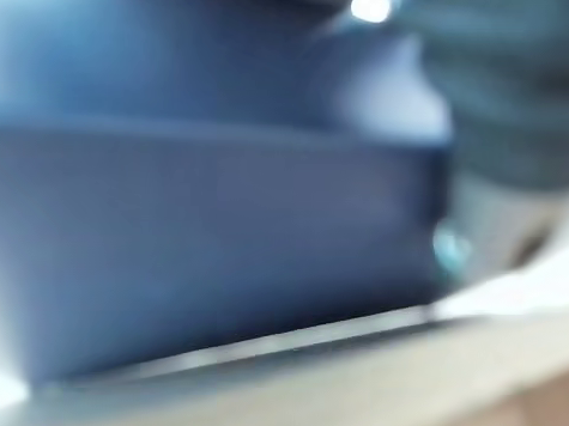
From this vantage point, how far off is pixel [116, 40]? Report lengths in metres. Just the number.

0.075

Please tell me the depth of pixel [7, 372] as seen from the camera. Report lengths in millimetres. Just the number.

151

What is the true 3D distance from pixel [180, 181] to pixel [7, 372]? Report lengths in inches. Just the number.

4.6

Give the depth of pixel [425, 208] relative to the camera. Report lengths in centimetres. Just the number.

9.9

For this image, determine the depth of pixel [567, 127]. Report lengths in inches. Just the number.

2.7

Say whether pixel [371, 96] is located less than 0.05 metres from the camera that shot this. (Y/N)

N

